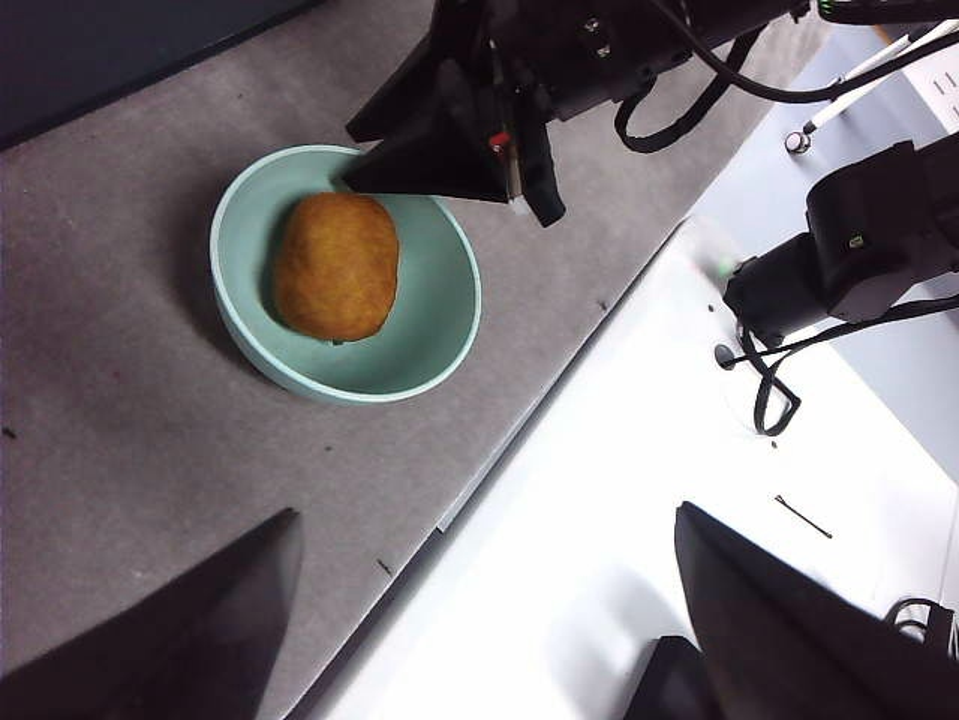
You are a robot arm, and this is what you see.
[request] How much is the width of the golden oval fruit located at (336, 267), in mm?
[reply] 55
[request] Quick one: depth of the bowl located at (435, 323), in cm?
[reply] 33.3
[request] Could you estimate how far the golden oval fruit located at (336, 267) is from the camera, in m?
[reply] 0.293
